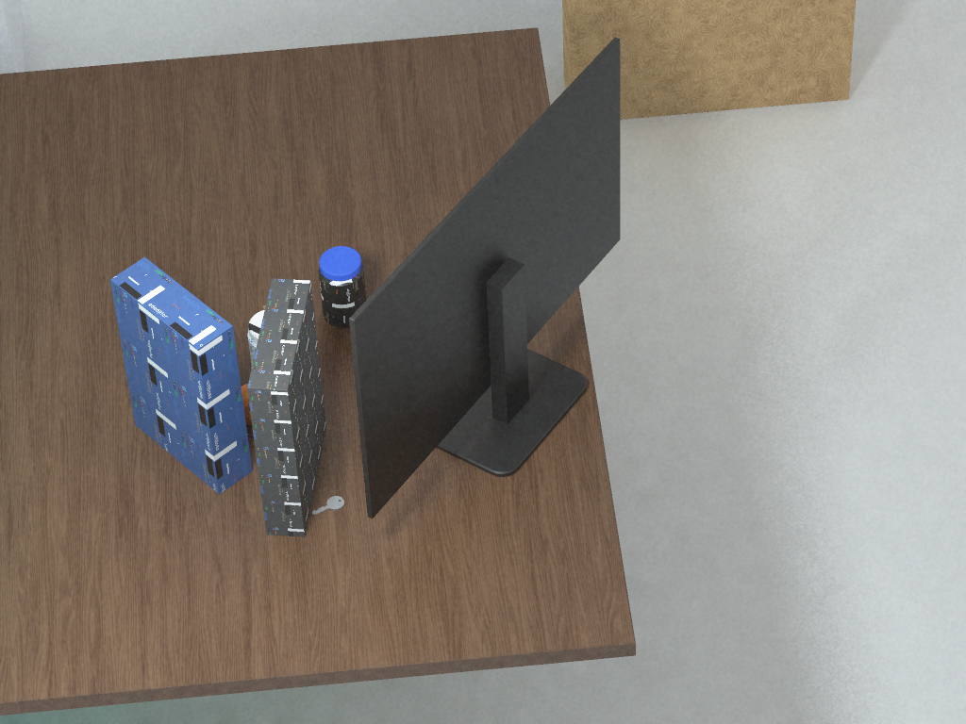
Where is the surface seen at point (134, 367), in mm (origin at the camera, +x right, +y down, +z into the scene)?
(-476, 7, 4261)

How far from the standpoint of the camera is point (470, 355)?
13.794 feet

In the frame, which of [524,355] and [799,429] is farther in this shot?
[799,429]

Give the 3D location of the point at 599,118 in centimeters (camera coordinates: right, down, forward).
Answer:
(15.9, -33.3, 425.4)

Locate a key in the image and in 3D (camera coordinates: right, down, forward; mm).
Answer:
(331, 505), at (-207, 196, 4256)

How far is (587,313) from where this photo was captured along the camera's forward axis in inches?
214.74

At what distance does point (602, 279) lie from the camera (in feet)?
18.076

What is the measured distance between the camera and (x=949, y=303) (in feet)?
17.855

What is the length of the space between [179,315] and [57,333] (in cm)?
44.7

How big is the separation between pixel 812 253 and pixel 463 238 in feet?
5.307

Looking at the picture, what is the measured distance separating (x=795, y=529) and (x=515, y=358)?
0.998 m

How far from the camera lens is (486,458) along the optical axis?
429.7 cm

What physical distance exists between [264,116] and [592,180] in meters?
0.696

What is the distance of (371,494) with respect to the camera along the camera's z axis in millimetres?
4112

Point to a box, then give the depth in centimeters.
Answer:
(182, 374), 415.0 centimeters

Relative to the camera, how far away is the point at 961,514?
5117mm

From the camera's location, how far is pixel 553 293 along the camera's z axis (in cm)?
436.0

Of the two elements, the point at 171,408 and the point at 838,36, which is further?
the point at 838,36

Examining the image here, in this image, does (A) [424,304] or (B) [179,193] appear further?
(B) [179,193]
